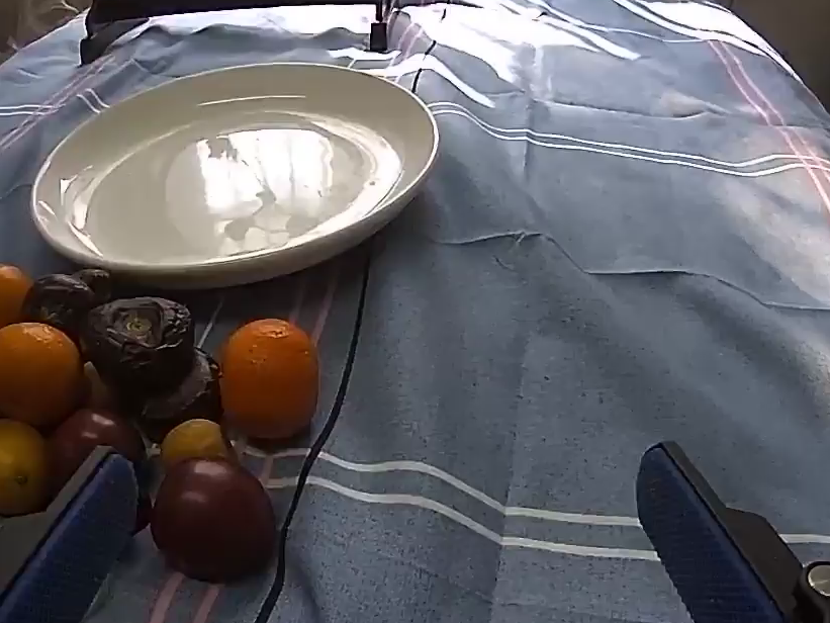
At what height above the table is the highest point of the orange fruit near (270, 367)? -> 1.3 inches
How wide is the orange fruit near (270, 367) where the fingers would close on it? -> 1.5 inches
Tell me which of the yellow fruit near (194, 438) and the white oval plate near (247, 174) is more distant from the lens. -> The white oval plate
